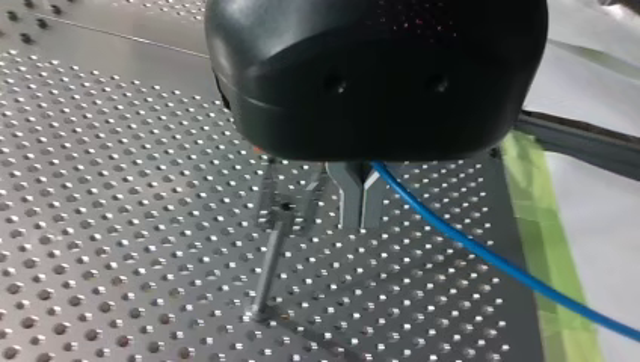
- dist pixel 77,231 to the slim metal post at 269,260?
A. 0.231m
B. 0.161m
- B. 0.161m
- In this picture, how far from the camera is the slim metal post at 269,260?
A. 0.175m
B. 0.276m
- B. 0.276m
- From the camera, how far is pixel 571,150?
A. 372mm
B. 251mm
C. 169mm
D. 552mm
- D. 552mm
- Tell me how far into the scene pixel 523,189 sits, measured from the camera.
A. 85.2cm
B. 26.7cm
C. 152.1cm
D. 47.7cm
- D. 47.7cm
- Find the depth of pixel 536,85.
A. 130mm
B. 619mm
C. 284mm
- B. 619mm
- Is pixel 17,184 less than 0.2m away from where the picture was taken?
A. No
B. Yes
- A. No
